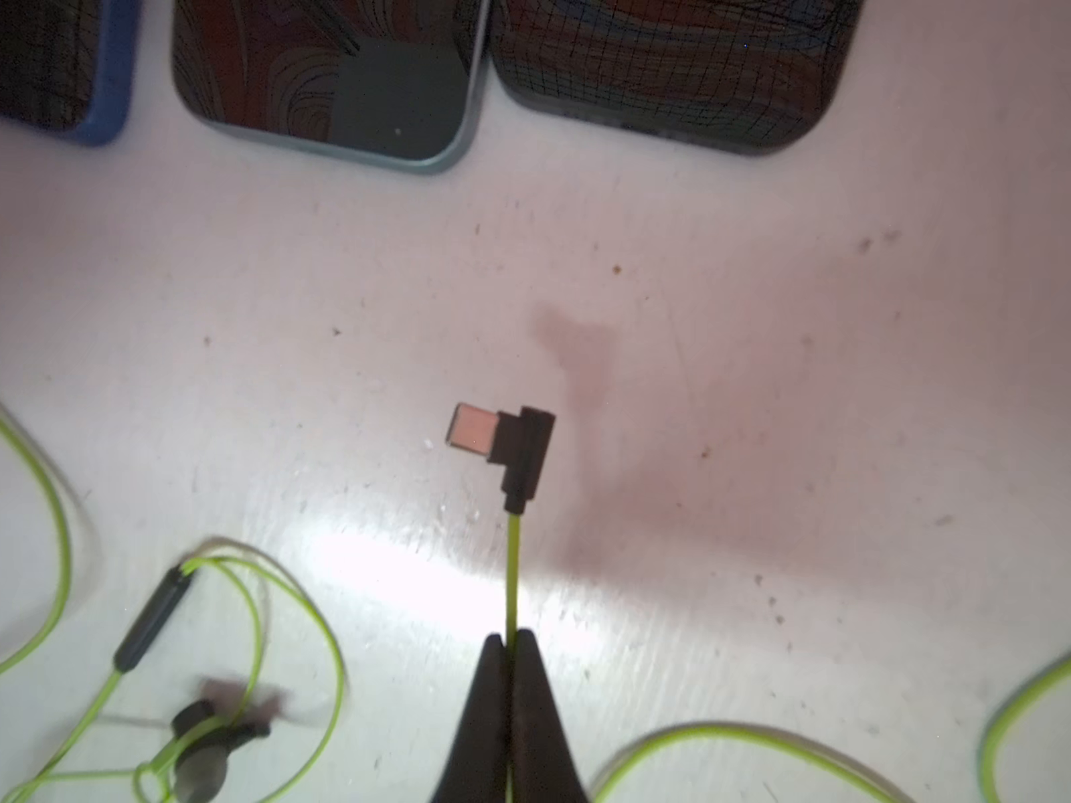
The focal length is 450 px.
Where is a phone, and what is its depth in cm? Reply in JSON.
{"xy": [351, 79], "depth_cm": 10.1}
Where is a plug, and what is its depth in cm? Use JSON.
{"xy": [512, 439], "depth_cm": 9.3}
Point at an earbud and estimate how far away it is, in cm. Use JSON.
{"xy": [204, 759], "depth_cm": 12.1}
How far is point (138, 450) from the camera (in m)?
0.127
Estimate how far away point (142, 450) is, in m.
0.127
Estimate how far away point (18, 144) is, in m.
0.118
